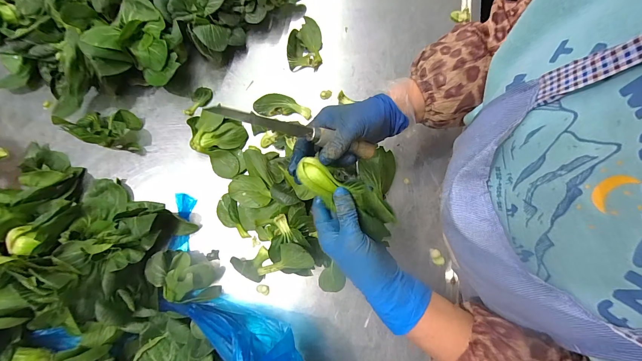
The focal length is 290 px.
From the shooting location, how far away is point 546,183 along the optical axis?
20.7 centimetres

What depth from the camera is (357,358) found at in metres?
0.431

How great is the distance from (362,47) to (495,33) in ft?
0.848

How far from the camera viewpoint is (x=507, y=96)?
0.857ft

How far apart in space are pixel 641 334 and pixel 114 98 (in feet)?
2.285

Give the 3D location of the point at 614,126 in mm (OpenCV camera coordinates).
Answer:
(178, -33, 175)

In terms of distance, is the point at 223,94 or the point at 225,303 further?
the point at 223,94

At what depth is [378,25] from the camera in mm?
547

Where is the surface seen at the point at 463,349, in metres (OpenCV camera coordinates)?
(0.137, 0.162, 0.277)

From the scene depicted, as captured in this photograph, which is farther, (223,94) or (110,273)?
(223,94)

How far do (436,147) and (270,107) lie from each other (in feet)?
0.977

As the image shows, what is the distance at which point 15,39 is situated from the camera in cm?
47.3

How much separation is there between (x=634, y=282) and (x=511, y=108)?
0.150m

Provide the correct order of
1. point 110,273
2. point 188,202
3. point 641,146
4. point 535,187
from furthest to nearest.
point 188,202 → point 110,273 → point 535,187 → point 641,146

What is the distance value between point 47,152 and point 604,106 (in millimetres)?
706

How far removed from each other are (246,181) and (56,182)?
28.5 cm

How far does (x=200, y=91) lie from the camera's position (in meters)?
0.523

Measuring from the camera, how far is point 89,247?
15.98 inches

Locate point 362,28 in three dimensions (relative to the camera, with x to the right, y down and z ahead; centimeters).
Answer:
(7.9, -29.1, 55.0)

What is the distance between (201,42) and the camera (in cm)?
48.0

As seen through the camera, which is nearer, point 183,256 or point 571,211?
point 571,211

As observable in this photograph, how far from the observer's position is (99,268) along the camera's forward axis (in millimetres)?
412

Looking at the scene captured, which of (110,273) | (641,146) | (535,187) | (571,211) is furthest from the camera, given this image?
(110,273)
